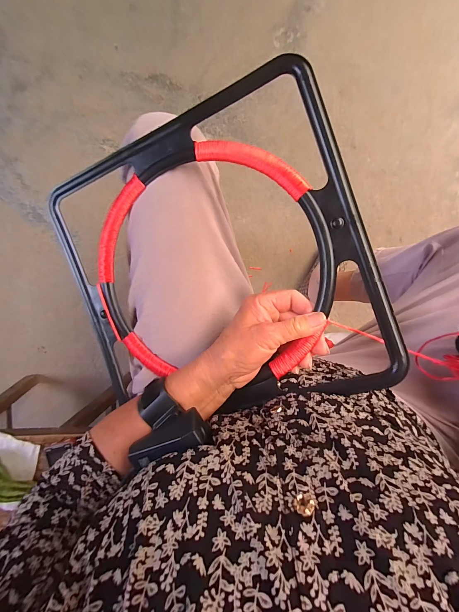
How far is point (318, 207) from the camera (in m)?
0.28
